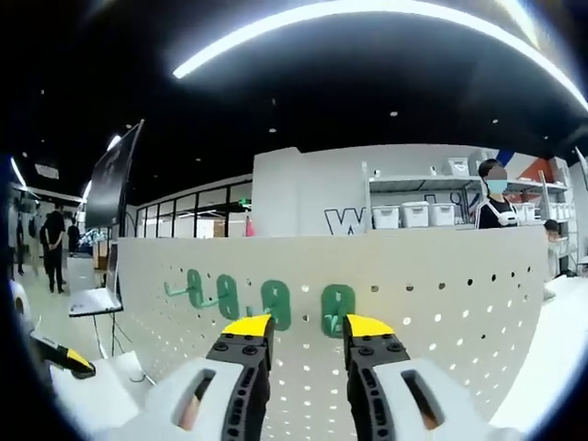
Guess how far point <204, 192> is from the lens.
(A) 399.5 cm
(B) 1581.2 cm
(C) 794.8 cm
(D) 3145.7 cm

A

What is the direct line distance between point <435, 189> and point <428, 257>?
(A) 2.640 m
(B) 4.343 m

A

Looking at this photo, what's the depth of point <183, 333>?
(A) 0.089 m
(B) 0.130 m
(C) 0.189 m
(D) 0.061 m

C

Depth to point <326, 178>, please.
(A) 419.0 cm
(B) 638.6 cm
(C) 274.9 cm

C

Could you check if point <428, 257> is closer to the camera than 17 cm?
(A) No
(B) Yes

B

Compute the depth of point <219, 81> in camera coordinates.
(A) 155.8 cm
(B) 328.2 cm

A

